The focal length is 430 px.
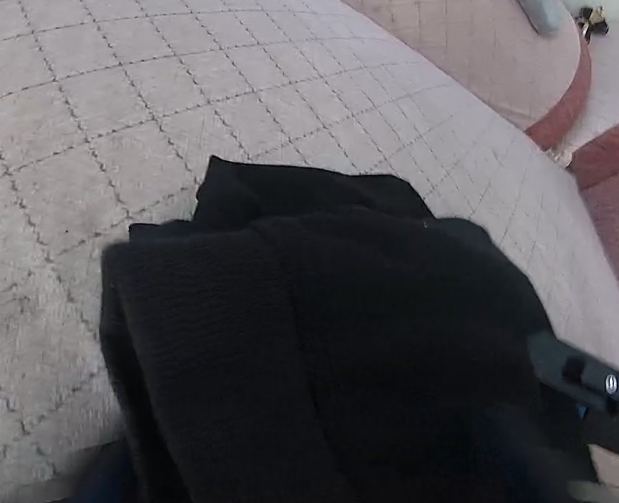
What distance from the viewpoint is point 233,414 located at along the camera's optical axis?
0.279 ft

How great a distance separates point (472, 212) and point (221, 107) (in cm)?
19.8

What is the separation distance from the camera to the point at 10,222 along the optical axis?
0.348 feet

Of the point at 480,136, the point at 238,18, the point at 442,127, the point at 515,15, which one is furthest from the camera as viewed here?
the point at 515,15

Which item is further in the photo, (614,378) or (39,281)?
(614,378)

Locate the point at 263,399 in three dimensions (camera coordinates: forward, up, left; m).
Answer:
(0.089, -0.032, 0.010)

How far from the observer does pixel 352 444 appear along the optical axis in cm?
9.7

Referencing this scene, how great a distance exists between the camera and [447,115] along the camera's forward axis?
0.372m

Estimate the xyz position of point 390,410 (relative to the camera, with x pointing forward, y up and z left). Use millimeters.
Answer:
(104, -41, -21)

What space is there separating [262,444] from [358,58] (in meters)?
0.306

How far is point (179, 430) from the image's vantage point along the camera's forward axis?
80 mm

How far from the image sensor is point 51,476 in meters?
0.081

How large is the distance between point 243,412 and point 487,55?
1.871 feet

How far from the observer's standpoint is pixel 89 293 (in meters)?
0.113

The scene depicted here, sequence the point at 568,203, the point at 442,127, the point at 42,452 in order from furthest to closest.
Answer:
1. the point at 568,203
2. the point at 442,127
3. the point at 42,452

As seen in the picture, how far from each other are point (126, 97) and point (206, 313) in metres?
0.115

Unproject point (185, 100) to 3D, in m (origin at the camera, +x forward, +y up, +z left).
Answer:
(0.178, 0.067, 0.055)

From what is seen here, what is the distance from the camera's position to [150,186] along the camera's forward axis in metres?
0.145

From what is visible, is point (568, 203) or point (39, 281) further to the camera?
point (568, 203)

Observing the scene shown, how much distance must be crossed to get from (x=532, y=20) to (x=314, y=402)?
0.580 m

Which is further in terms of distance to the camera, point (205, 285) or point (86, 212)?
point (86, 212)

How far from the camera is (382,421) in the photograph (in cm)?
10.3

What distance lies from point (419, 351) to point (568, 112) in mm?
668
